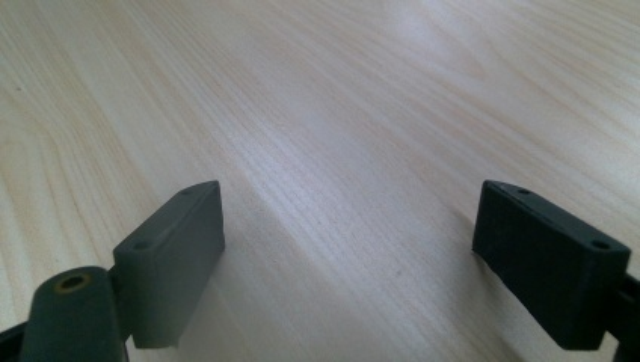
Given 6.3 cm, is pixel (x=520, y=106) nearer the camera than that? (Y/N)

N

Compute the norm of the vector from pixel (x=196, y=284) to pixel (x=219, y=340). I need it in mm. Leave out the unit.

27

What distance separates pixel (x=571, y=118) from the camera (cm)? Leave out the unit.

12.6

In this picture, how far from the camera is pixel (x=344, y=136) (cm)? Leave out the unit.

12.3

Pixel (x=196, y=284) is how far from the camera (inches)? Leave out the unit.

2.9

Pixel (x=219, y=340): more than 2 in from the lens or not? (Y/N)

Y

